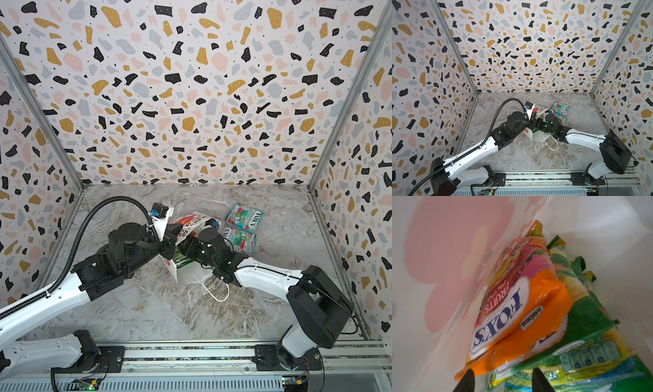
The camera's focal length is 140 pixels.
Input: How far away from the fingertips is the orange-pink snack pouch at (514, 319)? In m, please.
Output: 0.038 metres
